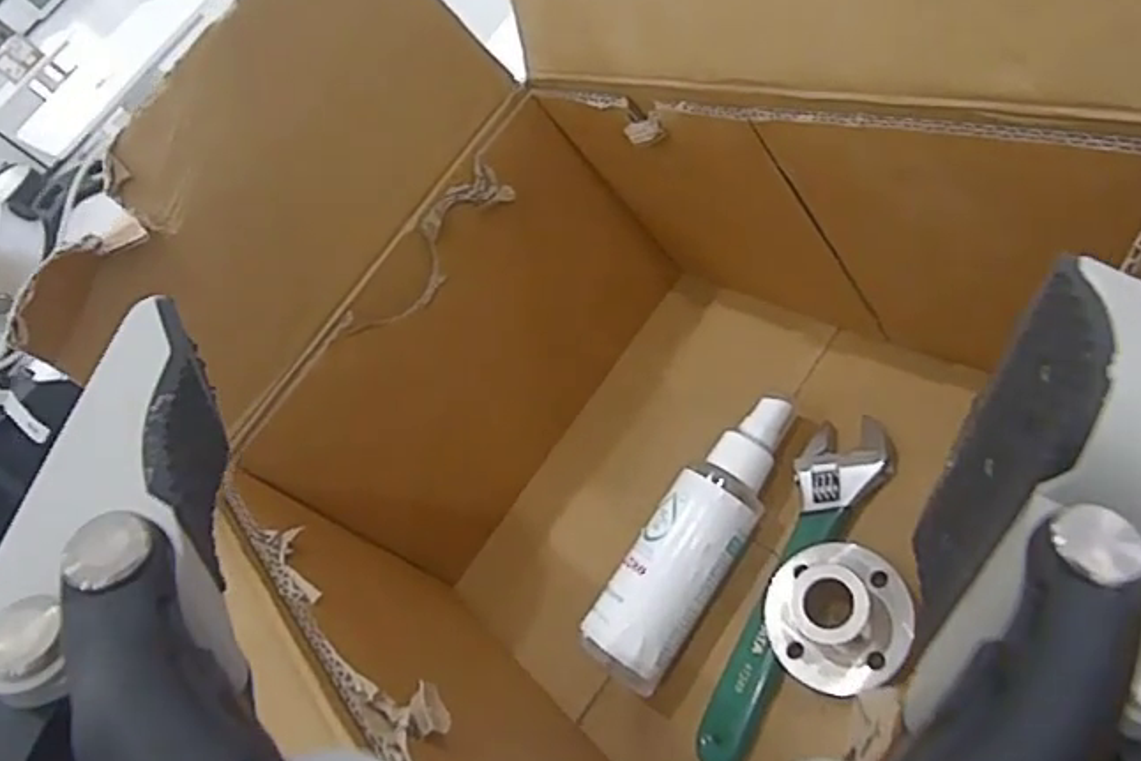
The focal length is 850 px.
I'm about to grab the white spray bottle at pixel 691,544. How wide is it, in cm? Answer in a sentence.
The breadth of the white spray bottle at pixel 691,544 is about 3.9 cm.
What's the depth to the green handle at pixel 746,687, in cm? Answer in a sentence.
The z-distance from the camera to the green handle at pixel 746,687 is 31.9 cm.
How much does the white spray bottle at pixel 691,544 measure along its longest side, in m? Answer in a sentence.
The longest measurement of the white spray bottle at pixel 691,544 is around 0.133 m.
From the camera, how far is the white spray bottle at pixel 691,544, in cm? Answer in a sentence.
Looking through the camera, the white spray bottle at pixel 691,544 is about 34.9 cm away.
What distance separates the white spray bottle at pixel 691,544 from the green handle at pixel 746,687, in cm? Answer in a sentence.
The estimated distance from the green handle at pixel 746,687 to the white spray bottle at pixel 691,544 is 5.8 cm.
